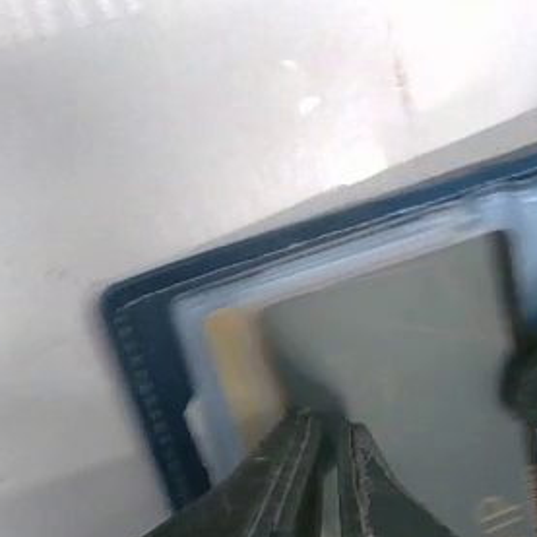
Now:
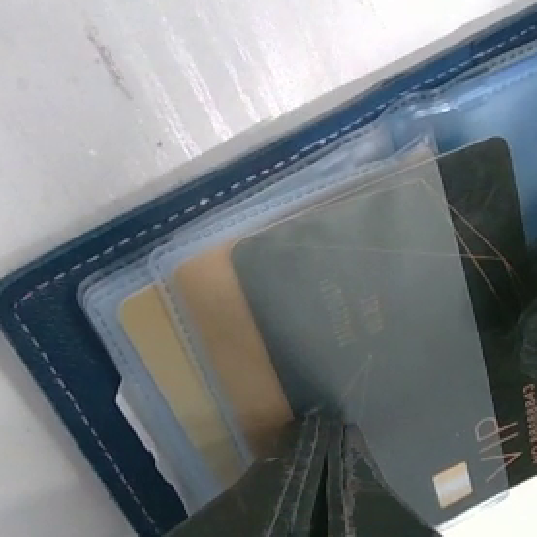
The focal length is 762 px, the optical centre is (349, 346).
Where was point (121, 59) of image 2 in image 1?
[414, 87]
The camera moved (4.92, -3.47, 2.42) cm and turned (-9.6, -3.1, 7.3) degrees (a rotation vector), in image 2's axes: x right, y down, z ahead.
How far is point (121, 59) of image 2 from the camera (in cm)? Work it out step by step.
Same point in image 1: (414, 87)
Lens distortion: small
With the camera's turn undone = (414, 87) rotated by (9.6, 3.1, -7.3) degrees = (417, -77)
Shift in x = 417 - 121 = 296 px
Pixels from centre = 417 - 349 = 68 px
Depth = (focal length * move right - pixels from centre * move ahead) / shift = (762 * 4.92 - 68 * 2.42) / 296 = (3749.04 - 164.56) / 296 = 3584.48 / 296 = 12.1 cm
